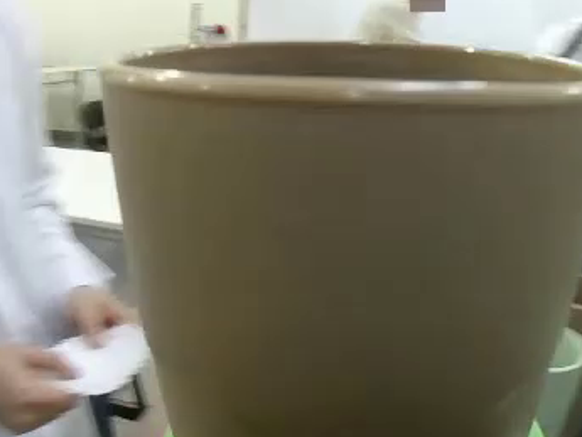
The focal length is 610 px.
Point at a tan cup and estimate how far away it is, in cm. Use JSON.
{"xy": [356, 220], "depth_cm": 6.2}
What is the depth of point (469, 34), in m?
3.366
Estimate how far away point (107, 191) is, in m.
1.308
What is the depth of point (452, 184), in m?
0.062
